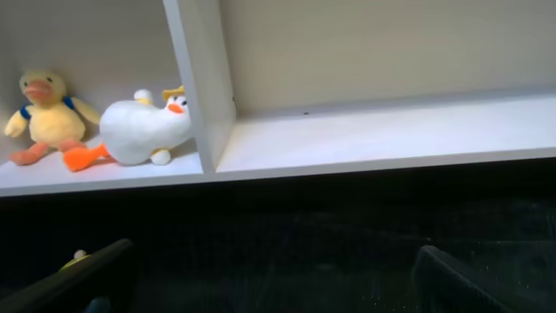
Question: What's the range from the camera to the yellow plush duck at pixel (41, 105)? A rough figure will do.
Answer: Approximately 39 cm

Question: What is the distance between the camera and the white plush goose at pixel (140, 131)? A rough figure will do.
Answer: Approximately 33 cm

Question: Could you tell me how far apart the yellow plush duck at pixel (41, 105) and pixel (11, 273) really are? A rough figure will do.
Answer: Approximately 22 cm

